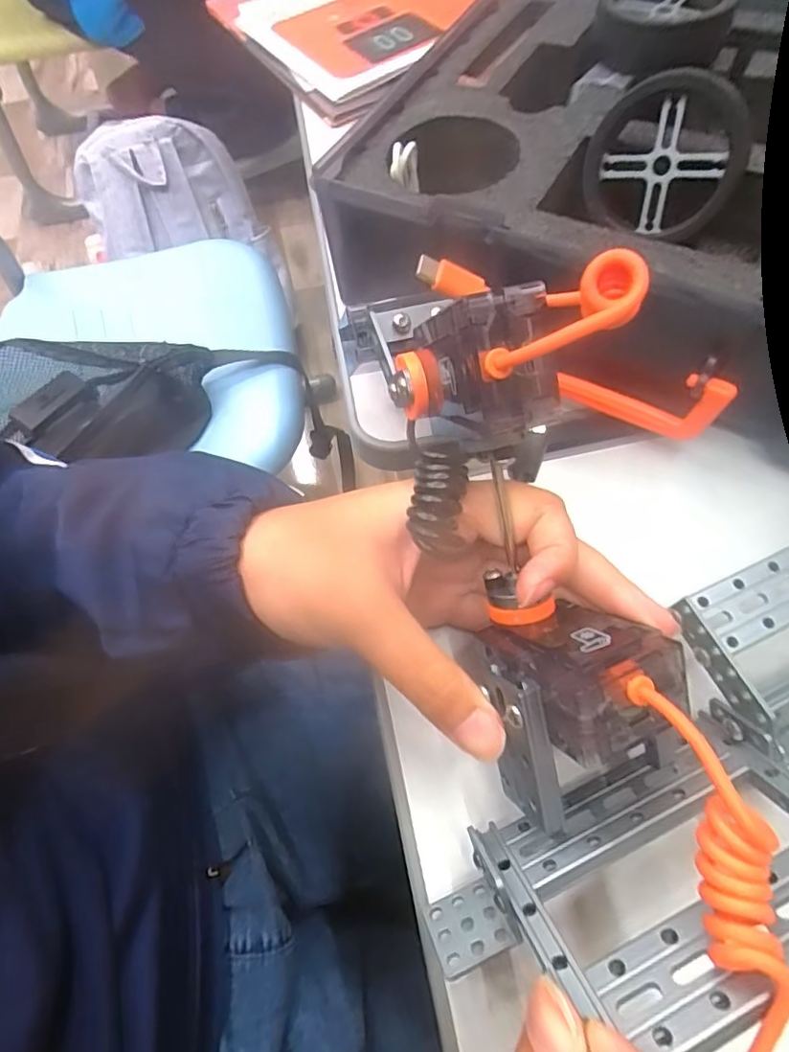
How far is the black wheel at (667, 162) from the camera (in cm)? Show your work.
Opposite edges: (672, 68), (672, 244)
Physical size: about 7.8 cm
Apparent size = 244 - 68 = 176 px
Focal length: about 560 px
Distance from the camera = focal length * physical size / apparent size = 560 * 7.8 / 176 = 24.8 cm
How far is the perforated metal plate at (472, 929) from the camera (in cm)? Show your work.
Opposite edges: (435, 952), (506, 913)
Physical size: about 2.6 cm
Apparent size = sqrt((506 - 435)^2 + (952 - 913)^2) = 81 px
Distance from the camera = focal length * physical size / apparent size = 560 * 2.6 / 81 = 18.0 cm
